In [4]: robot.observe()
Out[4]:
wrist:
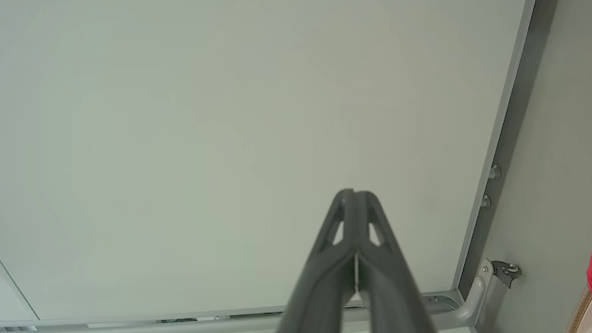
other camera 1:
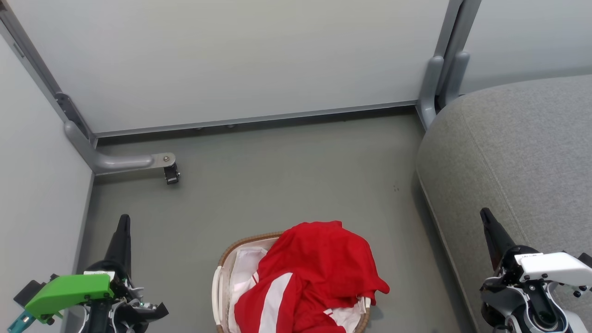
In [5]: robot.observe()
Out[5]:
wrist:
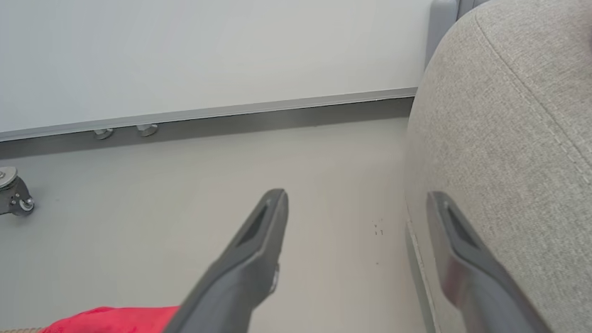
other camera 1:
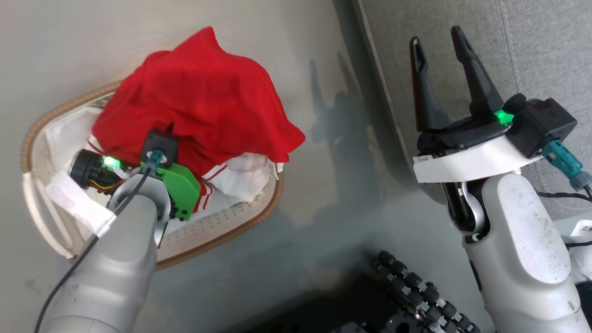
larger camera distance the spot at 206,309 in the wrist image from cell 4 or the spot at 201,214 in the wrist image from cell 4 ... spot at 206,309 in the wrist image from cell 4
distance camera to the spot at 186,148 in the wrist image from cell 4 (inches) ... 30.9
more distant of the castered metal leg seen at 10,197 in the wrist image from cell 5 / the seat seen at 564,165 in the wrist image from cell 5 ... castered metal leg
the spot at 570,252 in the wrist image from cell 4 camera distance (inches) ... 24.1
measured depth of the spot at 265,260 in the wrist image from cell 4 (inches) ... 37.3
